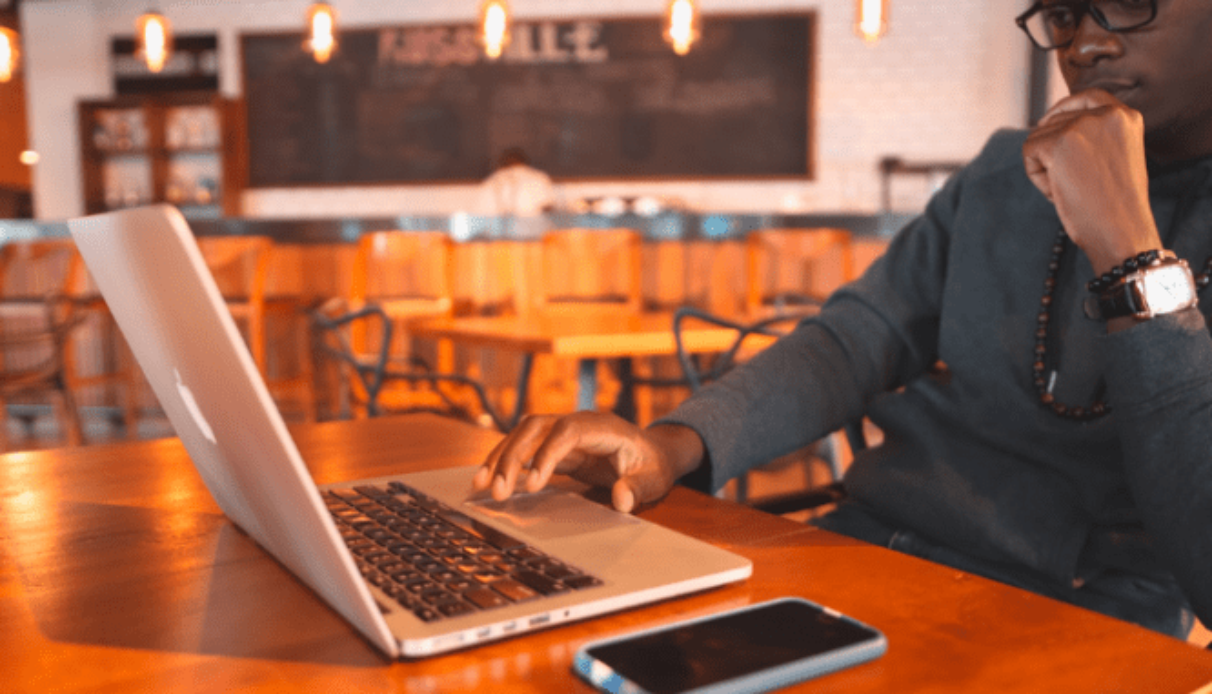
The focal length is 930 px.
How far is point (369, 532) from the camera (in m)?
0.495
